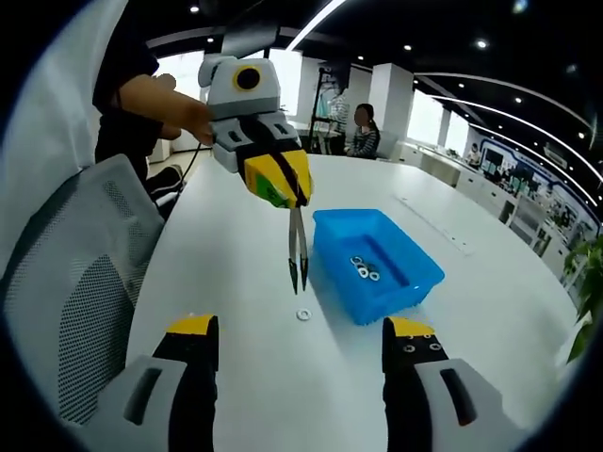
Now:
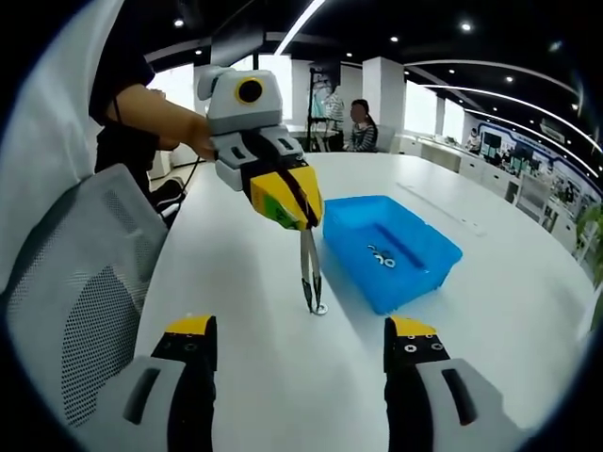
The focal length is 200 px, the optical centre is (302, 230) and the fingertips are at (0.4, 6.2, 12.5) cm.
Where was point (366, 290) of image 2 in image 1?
[349, 301]
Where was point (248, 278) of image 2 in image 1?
[237, 277]
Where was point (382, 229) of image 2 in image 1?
[370, 241]
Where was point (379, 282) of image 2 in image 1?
[362, 294]
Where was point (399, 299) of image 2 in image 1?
[379, 313]
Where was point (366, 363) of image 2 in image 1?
[344, 371]
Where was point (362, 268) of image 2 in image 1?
[346, 279]
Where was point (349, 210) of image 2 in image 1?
[339, 221]
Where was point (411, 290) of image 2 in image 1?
[391, 304]
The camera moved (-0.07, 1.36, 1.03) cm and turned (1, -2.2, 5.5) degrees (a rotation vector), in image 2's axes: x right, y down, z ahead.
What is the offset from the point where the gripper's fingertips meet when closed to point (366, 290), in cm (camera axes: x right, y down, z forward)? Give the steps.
Same point in image 1: (349, 301)
Lens distortion: small
Without the rotation = (349, 301) rotated by (-1, 2.2, -5.5) degrees = (364, 300)
Shift in y = 300 - 290 = 10 px
Pixels from centre = 300 - 230 = 70 px
Depth = (focal length * move down - pixels from centre * move ahead) / shift = (200 * 1.36 - 70 * 1.03) / 10 = (272 - 72.1) / 10 = 199.9 / 10 = 20.0 cm
Right of the camera ≈ 6.9 cm
Down from the camera ≈ 6.5 cm
Offset = (right, down, depth) - fingertips = (6.9, 6.5, 20.0) - (0.4, 6.2, 12.5) = (6.5, 0.3, 7.5) cm
Between the fingers? no
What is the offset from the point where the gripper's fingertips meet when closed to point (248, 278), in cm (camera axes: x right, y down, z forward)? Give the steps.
Same point in image 1: (237, 277)
Lens distortion: small
Without the rotation = (237, 277) rotated by (-1, 2.2, -5.5) degrees = (250, 286)
Shift in y = 286 - 278 = 8 px, too small to triangulate
Estimated depth ≈ 21.7 cm
Right of the camera ≈ -6.2 cm
Down from the camera ≈ 5.5 cm
Offset = (right, down, depth) - fingertips = (-6.2, 5.5, 21.7) - (0.4, 6.2, 12.5) = (-6.6, -0.7, 9.2) cm
Between the fingers? no
